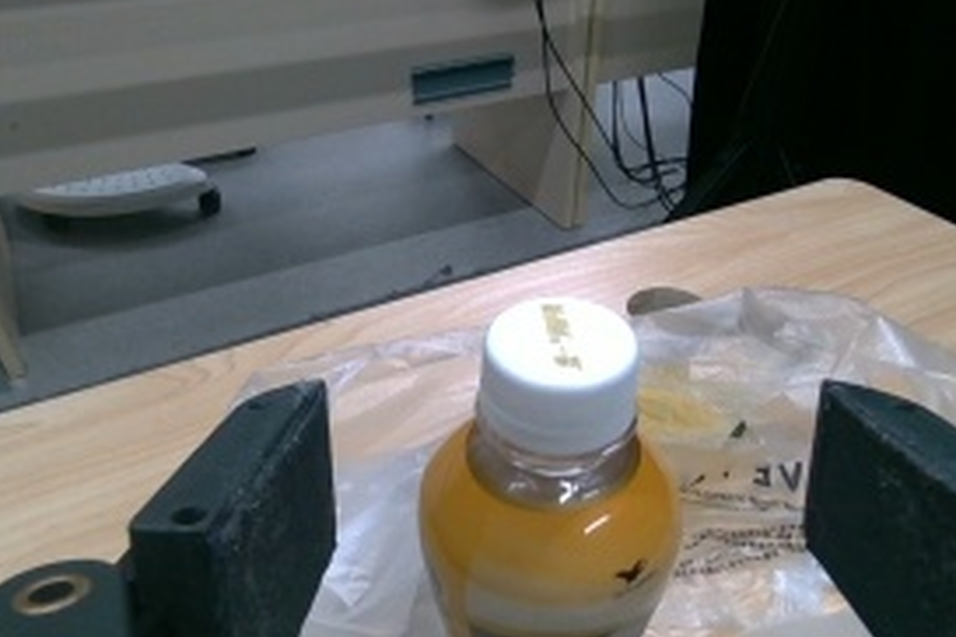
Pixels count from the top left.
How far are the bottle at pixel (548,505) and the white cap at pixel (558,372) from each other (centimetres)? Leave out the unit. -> 2.8
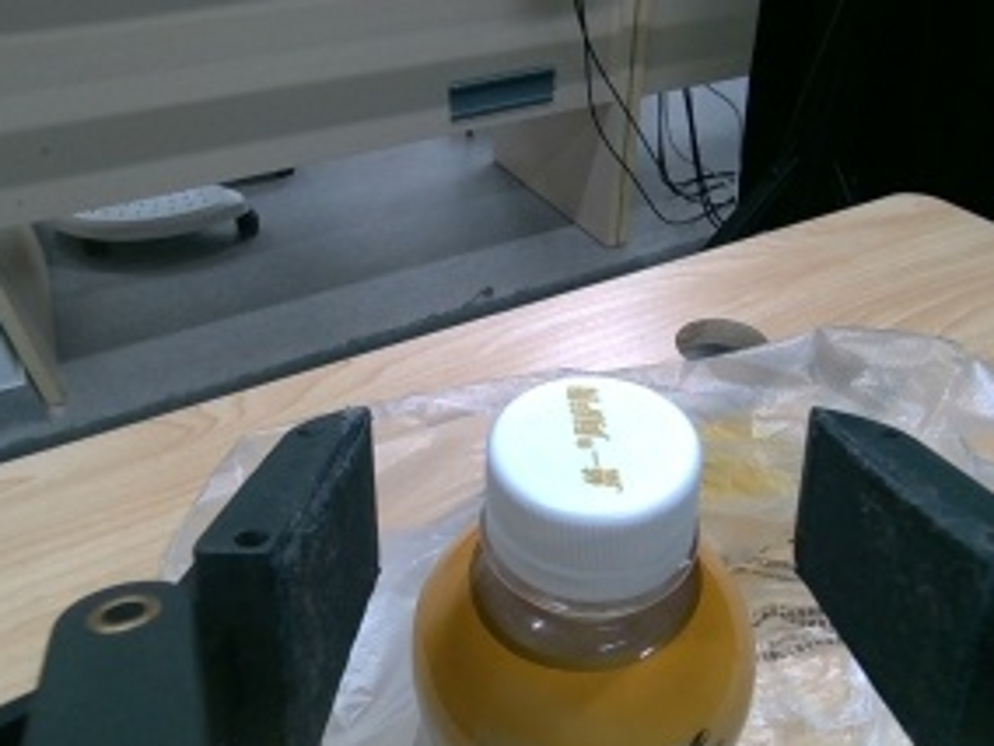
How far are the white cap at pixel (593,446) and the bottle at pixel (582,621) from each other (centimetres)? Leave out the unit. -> 2.5
